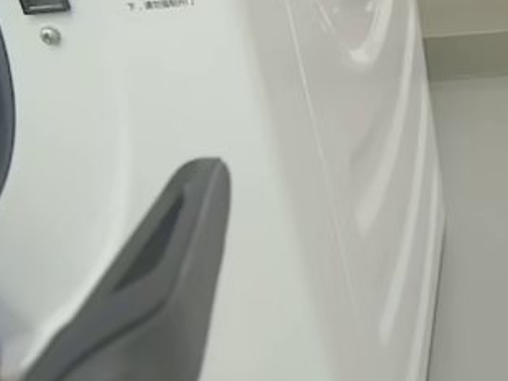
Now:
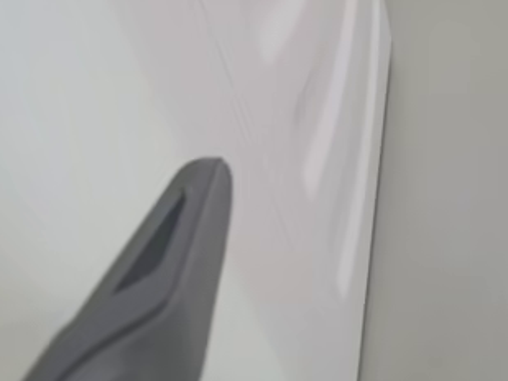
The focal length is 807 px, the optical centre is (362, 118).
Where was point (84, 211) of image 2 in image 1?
[230, 341]
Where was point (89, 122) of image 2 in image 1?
[248, 276]
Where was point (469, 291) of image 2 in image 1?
out of view
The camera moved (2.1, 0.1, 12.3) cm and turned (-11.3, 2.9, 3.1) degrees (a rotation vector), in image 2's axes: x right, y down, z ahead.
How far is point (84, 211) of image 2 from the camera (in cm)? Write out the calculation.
Same point in image 1: (230, 341)
Lens distortion: small
Corrected for the turn = (230, 341) rotated by (11.3, -2.9, -3.1) degrees = (201, 185)
Disparity in x = 201 − 84 = 117 px
Pixels from centre = 201 − 362 = -161 px
Depth = (focal length × move right − pixels from centre × move ahead) ÷ disparity = (807 × 2.1 − (-161) × 12.3) ÷ 117 = (1694.7 − (-1980.3)) ÷ 117 = 3675 ÷ 117 = 31.4 cm
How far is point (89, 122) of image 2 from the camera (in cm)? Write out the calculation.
Same point in image 1: (248, 276)
Lens distortion: small
Corrected for the turn = (248, 276) rotated by (11.3, -2.9, -3.1) degrees = (213, 122)
Disparity in x = 213 − 89 = 124 px
Pixels from centre = 213 − 362 = -149 px
Depth = (focal length × move right − pixels from centre × move ahead) ÷ disparity = (807 × 2.1 − (-149) × 12.3) ÷ 124 = (1694.7 − (-1832.7)) ÷ 124 = 3527.4 ÷ 124 = 28.4 cm
